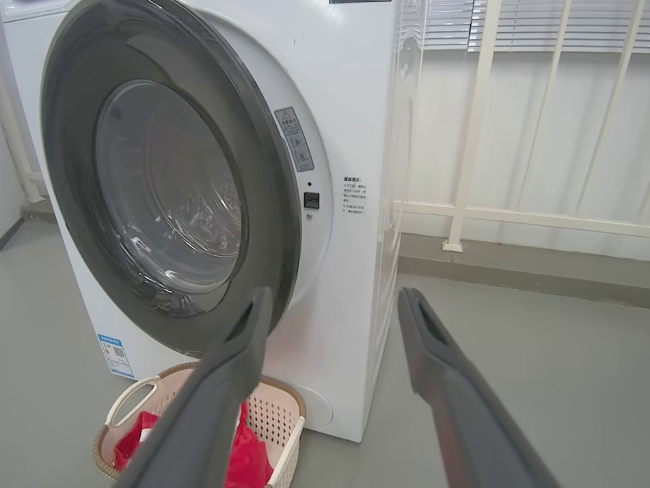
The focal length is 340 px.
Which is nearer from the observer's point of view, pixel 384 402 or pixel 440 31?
pixel 384 402

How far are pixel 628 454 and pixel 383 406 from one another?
48.1cm

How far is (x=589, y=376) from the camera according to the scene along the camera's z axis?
0.81 m

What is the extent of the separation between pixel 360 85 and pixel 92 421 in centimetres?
81.5

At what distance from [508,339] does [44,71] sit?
1173 millimetres

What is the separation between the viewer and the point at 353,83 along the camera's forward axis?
394mm

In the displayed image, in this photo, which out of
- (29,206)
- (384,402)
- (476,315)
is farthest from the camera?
(29,206)

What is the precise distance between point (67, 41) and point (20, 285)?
1.25 m

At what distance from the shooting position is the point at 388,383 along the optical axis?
778mm

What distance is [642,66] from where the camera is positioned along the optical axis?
111.0cm

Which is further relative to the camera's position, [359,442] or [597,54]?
[597,54]

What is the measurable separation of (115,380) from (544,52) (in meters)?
1.67

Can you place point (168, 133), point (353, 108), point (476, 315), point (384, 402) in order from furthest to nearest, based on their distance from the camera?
1. point (476, 315)
2. point (384, 402)
3. point (168, 133)
4. point (353, 108)

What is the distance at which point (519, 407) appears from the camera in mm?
714

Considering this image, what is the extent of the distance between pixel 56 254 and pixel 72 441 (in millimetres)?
1253

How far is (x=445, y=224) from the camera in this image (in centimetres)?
145.3

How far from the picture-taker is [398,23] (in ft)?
1.25

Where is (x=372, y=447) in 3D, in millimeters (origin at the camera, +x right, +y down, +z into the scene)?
(92, 395, 619)

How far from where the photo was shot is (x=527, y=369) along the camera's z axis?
0.83 meters

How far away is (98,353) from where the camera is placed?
2.870ft

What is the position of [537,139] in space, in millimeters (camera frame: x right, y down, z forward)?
(745, -364, 1195)

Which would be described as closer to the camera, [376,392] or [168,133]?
[168,133]

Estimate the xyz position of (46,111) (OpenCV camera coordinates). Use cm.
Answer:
(-41.4, -19.7, 49.8)
